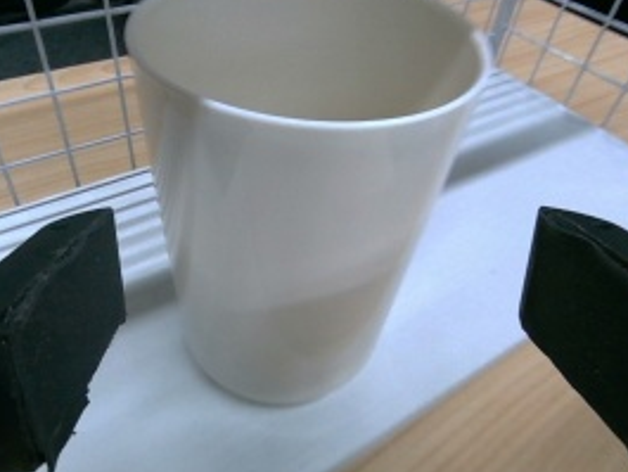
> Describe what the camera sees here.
A plain white, open-topped cup stands upright on a pale surface between two dark gripper fingers. Behind it is a wire mesh barrier, and light wood-coloured surfaces show beyond the mesh and at the lower right.
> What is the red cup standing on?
The cup is white, not red; it's on a pale, flat surface.
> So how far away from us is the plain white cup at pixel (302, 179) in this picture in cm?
8.8 centimetres.
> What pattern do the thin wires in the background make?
A grid of rectangular openings.
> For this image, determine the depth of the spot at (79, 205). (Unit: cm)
21.0 centimetres.
